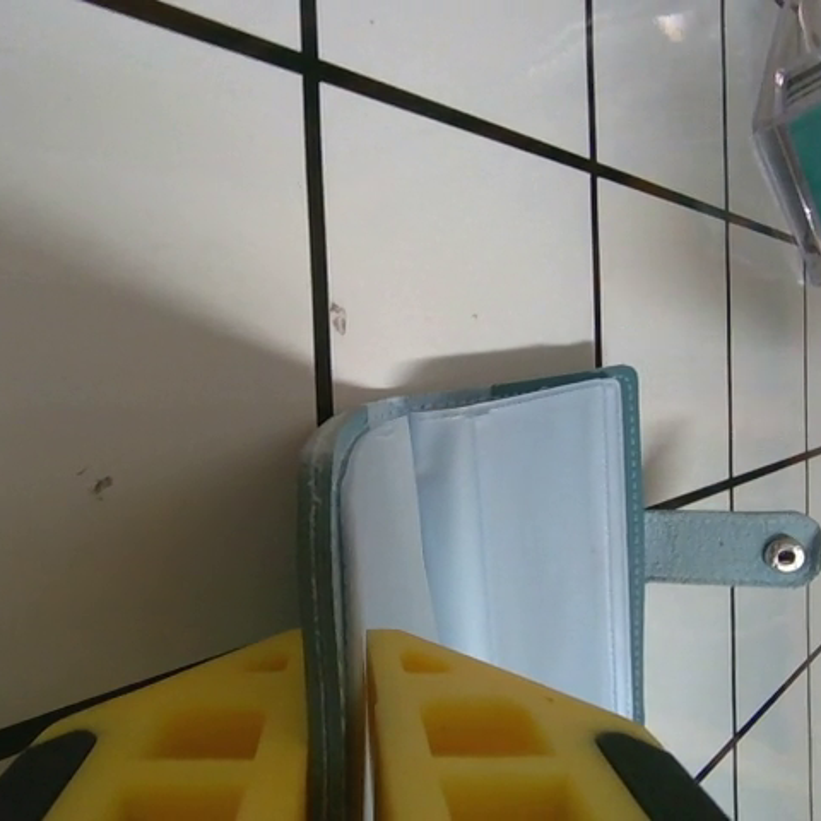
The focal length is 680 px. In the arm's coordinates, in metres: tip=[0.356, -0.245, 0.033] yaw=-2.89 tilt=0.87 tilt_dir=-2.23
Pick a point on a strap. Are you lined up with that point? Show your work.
Strap: at (691, 546)
Where the gripper would land if lowered vertically: (249, 626)
Error right in the picture: about 0.118 m
Error up in the picture: about 0.003 m
Picture right, in the arm's axes = (cos(yaw), sin(yaw)) = (cos(-2.89), sin(-2.89)) = (-0.969, -0.249)
Picture up, in the arm's axes = (-sin(yaw), cos(yaw)) = (0.249, -0.969)
Move = error right * picture right + error up * picture up = 0.118 * (-0.969, -0.249) + 0.003 * (0.249, -0.969) = (-0.114, -0.032) m
Goal = tip + move = (0.356, -0.245) + (-0.114, -0.032) = (0.242, -0.277) m
Length of the move = sqrt((-0.114)^2 + (-0.032)^2) = 0.118 m
Lined up (within 0.02 m)? 0.118 >= 0.02, so no
